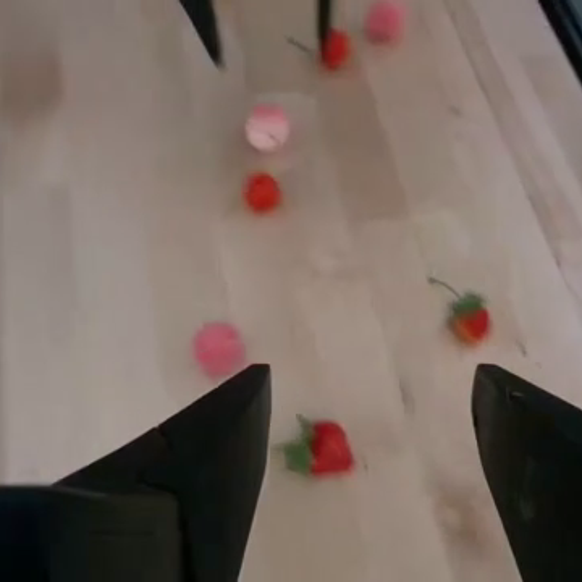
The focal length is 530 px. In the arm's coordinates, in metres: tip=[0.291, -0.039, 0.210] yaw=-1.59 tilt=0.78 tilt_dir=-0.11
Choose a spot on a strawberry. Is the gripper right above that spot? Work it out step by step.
Strawberry: at (319, 455)
Spot straight below the gripper: (316, 478)
Gap right in the image ≈ 0.001 m
Gap up in the image ≈ 0.012 m
Image right, in the arm's axes = (cos(yaw), sin(yaw)) = (cos(-1.59), sin(-1.59)) = (-0.019, -1.000)
Image up, in the arm's axes = (-sin(yaw), cos(yaw)) = (1.000, -0.019)
Move = gap right × image right + gap up × image up = 0.001 × (-0.019, -1.000) + 0.012 × (1.000, -0.019) = (0.012, -0.001) m
New position = tip + move = (0.291, -0.039) + (0.012, -0.001) = (0.303, -0.040) m
Distance to move = √(0.012² + (-0.001)²) = 0.012 m
Lined up (within 0.02 m)? 0.012 < 0.02, so yes
